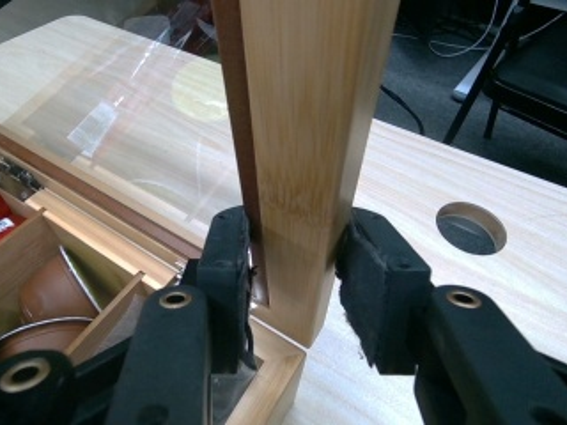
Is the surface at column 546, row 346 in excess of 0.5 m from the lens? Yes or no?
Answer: No.
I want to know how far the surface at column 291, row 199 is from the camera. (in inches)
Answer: 3.1
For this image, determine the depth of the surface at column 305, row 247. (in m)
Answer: 0.089
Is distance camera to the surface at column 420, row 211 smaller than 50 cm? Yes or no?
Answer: Yes.
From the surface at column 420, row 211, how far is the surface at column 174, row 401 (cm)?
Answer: 28.3
